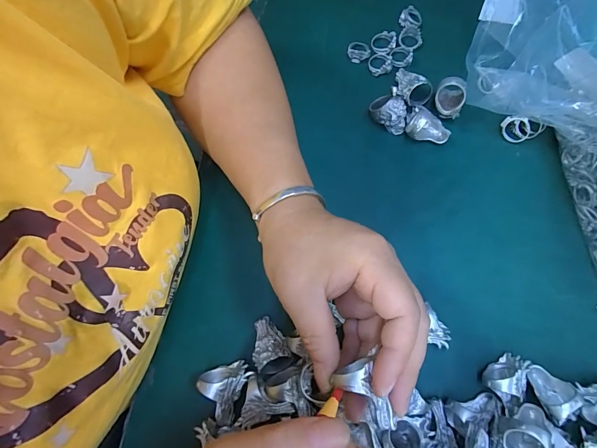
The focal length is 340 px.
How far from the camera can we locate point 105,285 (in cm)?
20.3

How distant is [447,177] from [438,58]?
12.2 cm

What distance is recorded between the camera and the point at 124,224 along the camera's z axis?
0.658 feet

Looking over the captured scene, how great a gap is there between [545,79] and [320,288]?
25.2 cm

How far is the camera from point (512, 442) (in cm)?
19.4

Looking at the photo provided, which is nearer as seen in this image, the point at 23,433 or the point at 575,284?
the point at 23,433

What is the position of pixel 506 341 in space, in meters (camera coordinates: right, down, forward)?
(0.154, 0.087, 0.235)

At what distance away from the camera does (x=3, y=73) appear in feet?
0.440

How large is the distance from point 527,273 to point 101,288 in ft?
0.951

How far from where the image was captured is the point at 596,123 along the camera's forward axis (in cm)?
23.1

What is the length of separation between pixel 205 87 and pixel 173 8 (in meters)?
0.058

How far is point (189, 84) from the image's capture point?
25.0cm

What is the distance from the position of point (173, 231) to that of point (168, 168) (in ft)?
0.130

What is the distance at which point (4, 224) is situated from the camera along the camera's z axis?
155mm

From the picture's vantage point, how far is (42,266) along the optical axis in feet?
0.587

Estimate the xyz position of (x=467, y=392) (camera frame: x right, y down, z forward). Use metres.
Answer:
(0.121, 0.120, 0.229)

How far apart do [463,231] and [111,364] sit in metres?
0.258

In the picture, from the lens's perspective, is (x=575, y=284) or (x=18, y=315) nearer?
(x=18, y=315)

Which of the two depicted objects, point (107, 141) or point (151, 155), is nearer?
point (107, 141)

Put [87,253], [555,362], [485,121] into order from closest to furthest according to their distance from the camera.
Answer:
[87,253], [555,362], [485,121]

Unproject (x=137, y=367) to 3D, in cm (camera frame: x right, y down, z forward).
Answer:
(-10.0, 9.1, 22.8)

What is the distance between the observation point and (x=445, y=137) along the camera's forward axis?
10.96 inches

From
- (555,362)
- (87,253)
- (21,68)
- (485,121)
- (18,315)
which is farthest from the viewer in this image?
(485,121)
